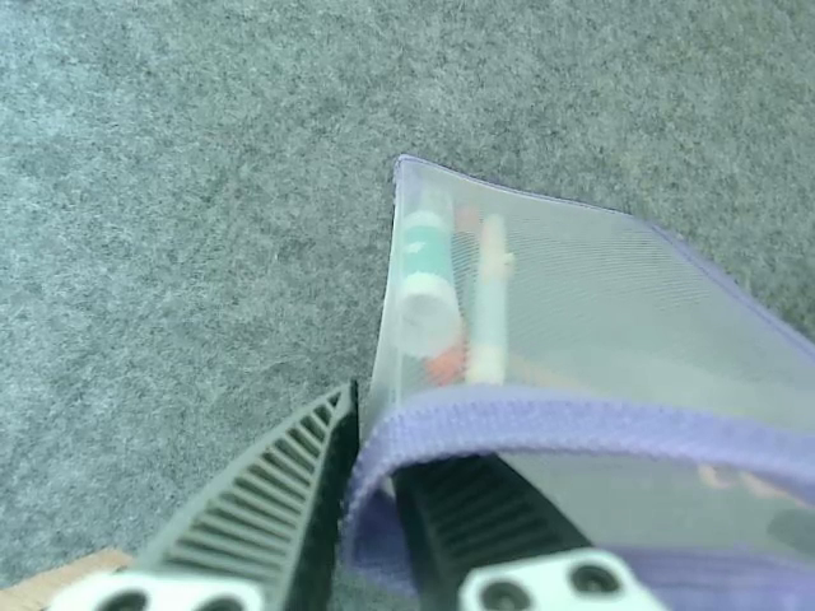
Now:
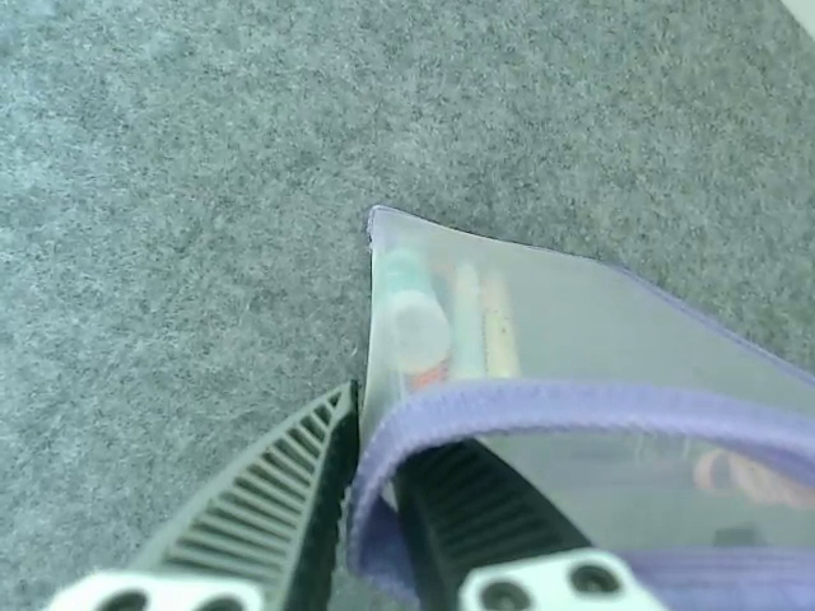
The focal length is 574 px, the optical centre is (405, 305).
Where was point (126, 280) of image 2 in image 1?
[153, 230]
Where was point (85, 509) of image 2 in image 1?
[119, 461]
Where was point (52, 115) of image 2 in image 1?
[74, 62]
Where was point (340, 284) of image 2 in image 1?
[368, 233]
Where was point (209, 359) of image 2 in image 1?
[238, 310]
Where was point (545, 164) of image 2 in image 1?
[573, 111]
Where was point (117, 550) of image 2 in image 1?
[152, 501]
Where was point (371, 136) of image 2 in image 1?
[395, 83]
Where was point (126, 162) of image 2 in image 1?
[150, 109]
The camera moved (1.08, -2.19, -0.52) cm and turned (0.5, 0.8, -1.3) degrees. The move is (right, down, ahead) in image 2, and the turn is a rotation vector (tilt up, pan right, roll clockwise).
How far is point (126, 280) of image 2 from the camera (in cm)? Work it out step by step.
Same point in image 1: (153, 230)
Lens distortion: small
Without the rotation = (153, 230) rotated by (-0.5, -0.8, 1.3) degrees = (145, 229)
Shift in y = 229 − 280 = -51 px
Pixels from centre = 229 − 305 = -76 px
Depth = (focal length × move down − pixels from centre × move ahead) / shift = (574 × (-2.19) − (-76) × (-0.52)) / (-51) = (-1257.06 − 39.52) / (-51) = -1296.58 / (-51) = 25.4 cm
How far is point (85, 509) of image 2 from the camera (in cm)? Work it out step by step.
Same point in image 1: (119, 461)
Lens distortion: small
Without the rotation = (119, 461) rotated by (-0.5, -0.8, 1.3) degrees = (105, 461)
Shift in y = 461 − 509 = -48 px
Pixels from centre = 461 − 305 = 156 px
Depth = (focal length × move down − pixels from centre × move ahead) / shift = (574 × (-2.19) − 156 × (-0.52)) / (-48) = (-1257.06 − (-81.12)) / (-48) = -1175.94 / (-48) = 24.5 cm
